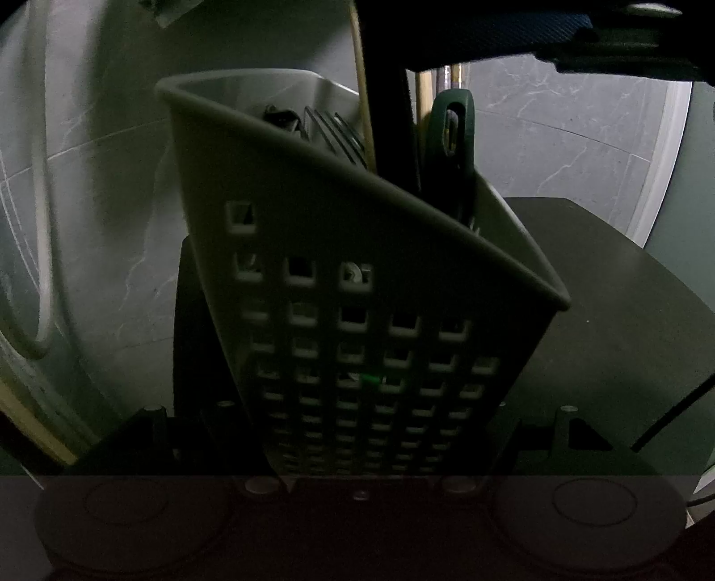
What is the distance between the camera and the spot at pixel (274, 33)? about 26.2 centimetres
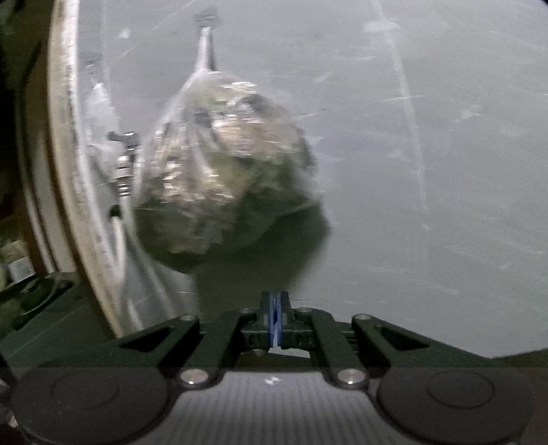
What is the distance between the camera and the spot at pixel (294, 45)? about 33.1 centimetres
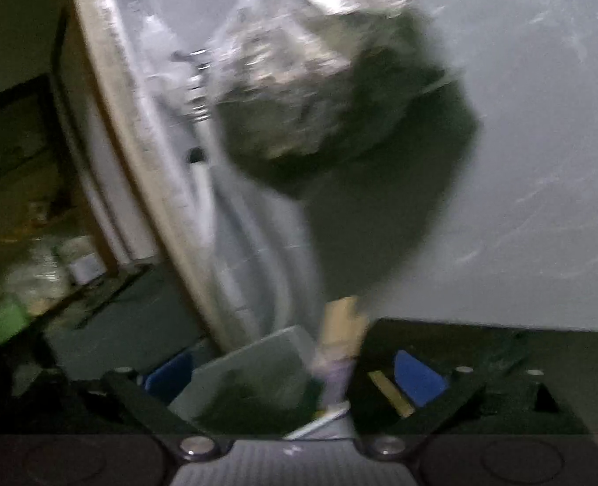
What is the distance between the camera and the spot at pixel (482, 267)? about 37.6 centimetres
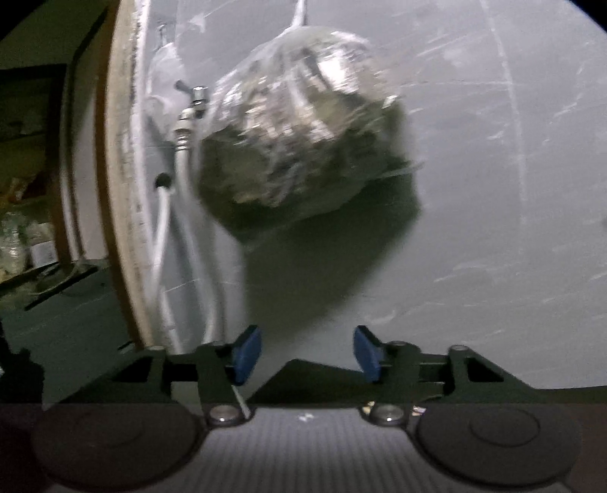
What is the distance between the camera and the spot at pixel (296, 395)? about 41.0 centimetres
